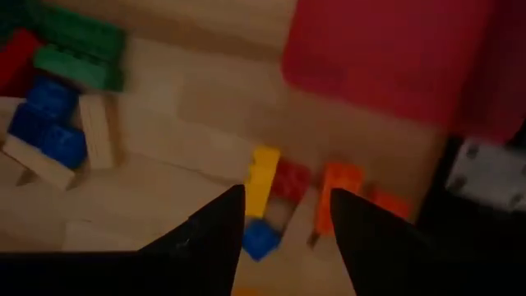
Q1. If I drag the yellow brick located at 258,184 straight away from the tan block located at 46,168, which way does it move in the image, right or left?
A1. right

Q2. To carry the tan block located at 46,168 over to the small blue brick located at 261,238, should the arm head toward the left side of the frame?
A2. no

Q3. Scanning upward from the bottom edge of the image, which of the small blue brick located at 261,238 or the tan block located at 46,168 do you hit first?
A3. the small blue brick

Q4. Reading the image line by line, starting at the top like a page of text, which of the yellow brick located at 258,184 or the small blue brick located at 261,238 comes later?
A4. the small blue brick

